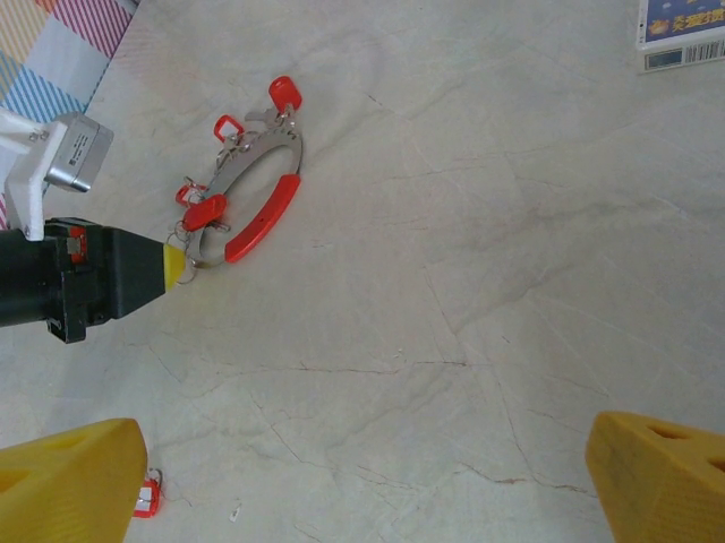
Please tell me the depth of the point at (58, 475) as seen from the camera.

7.0 cm

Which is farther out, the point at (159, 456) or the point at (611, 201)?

the point at (159, 456)

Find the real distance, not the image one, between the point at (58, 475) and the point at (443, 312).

18.6 cm

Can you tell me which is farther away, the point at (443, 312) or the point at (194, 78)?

the point at (194, 78)

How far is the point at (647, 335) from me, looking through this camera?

18.0 cm

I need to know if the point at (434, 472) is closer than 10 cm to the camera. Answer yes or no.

no

